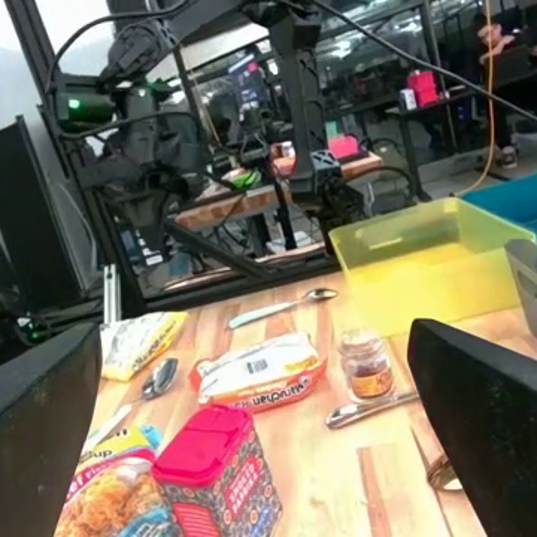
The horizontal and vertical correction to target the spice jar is 109 millimetres to the right and 161 millimetres down.
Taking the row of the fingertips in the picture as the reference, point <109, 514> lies below it.
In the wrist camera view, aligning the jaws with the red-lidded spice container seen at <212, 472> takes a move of 17 millimetres to the left and 153 millimetres down.
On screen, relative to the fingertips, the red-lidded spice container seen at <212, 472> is lower.
